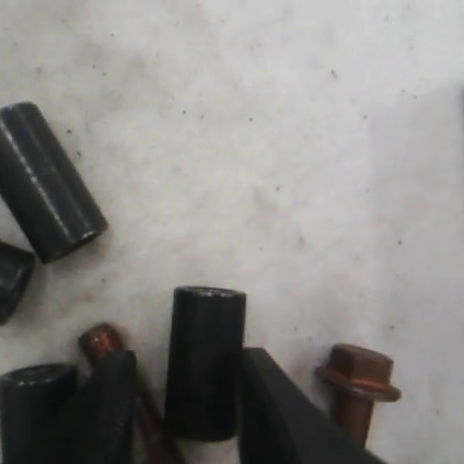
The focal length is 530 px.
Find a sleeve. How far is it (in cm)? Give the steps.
Pixel: (204, 355)
Edges: (198, 440), (211, 288)
Apparent size = √((211 - 198)² + (440 - 288)²) = 153 px
Physical size ≈ 3.4 cm
Depth = focal length × physical size / apparent size = 530 × 3.4 / 153 = 11.8 cm
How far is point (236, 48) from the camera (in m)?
0.140
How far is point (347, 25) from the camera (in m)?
0.144
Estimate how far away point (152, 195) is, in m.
0.136
